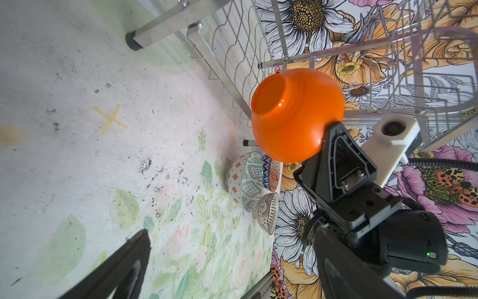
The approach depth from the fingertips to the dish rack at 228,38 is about 0.34 m.
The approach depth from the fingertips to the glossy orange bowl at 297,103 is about 0.10 m.
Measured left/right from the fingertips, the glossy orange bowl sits 0.07 m to the right.
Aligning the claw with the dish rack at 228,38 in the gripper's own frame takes 0.01 m to the left and 0.11 m up.
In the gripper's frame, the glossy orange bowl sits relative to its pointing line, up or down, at 0.05 m up.
